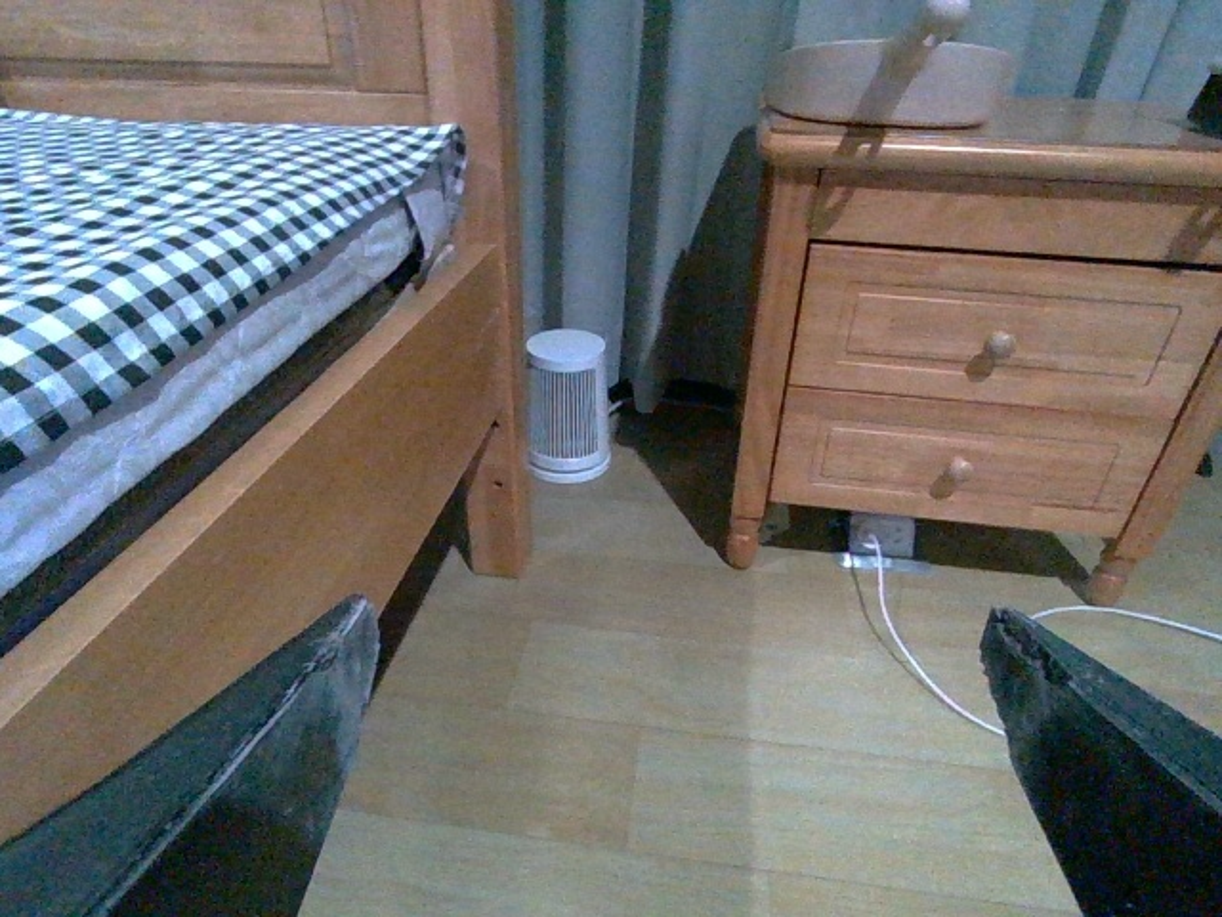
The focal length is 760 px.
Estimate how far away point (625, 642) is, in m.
0.821
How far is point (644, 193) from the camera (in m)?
1.023
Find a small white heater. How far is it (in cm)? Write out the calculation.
Location: (568, 402)
Endpoints: (566, 329), (571, 481)
Apparent size = sqrt((571 - 566)**2 + (481 - 329)**2) = 152 px
Physical size ~ 20.8 cm
Depth = focal length * physical size / apparent size = 760 * 20.8 / 152 = 104.0 cm
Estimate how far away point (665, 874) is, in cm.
61.1
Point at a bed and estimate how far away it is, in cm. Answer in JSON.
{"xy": [193, 230], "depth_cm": 33.5}
